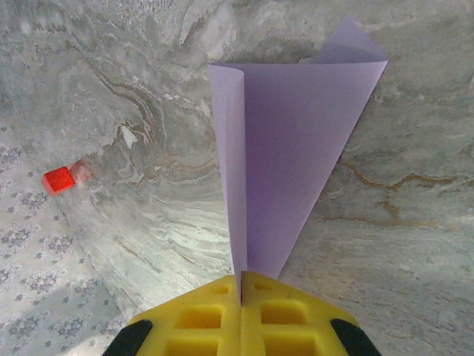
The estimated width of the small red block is 3 cm.
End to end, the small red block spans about 4 cm.
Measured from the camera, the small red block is 41 cm away.
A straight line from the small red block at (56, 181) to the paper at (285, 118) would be 41 cm long.
